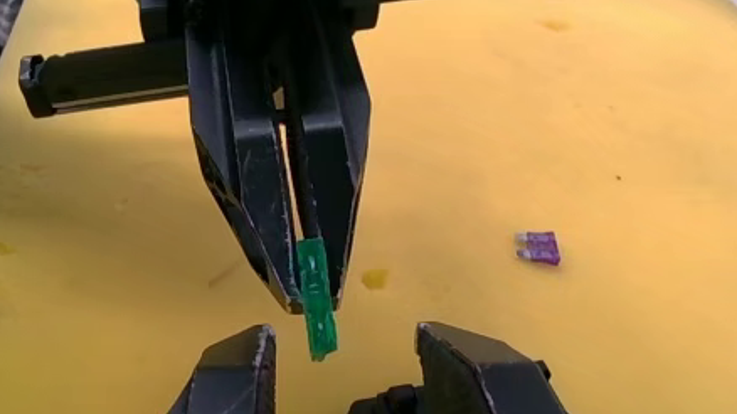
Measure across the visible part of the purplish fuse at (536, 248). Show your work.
Real span ≈ 1.9 cm
Endpoints: (515, 248), (557, 248)
Span in the image = 557 - 515 = 42 px
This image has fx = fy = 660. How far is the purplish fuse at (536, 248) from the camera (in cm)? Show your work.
Depth = focal length * real span / span in the image = 660 * 1.9 / 42 = 29.9 cm
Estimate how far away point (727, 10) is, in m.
0.470
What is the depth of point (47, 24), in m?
0.365
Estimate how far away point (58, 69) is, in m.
0.158
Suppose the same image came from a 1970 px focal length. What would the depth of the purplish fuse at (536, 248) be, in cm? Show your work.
Depth = focal length * real span / span in the image = 1970 * 1.9 / 42 = 89.1 cm
